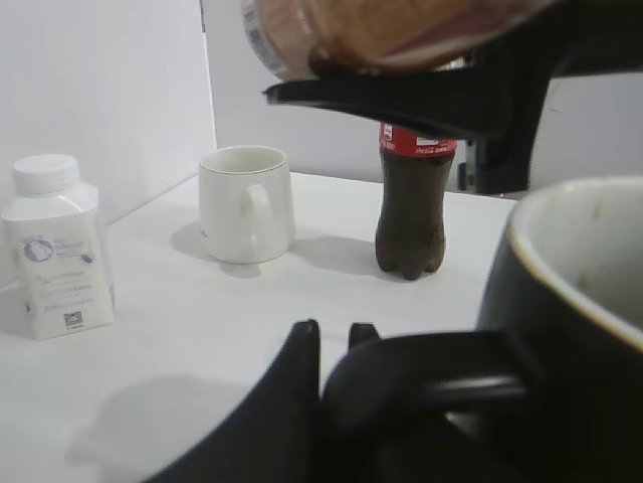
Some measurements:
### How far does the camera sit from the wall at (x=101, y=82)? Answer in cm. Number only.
49.4

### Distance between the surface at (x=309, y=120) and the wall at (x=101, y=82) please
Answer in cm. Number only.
26.0

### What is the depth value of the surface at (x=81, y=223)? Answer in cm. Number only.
33.5

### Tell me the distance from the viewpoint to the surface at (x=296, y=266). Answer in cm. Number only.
45.0

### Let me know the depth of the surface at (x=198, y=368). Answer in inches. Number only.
13.0

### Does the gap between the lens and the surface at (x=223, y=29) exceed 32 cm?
Yes.

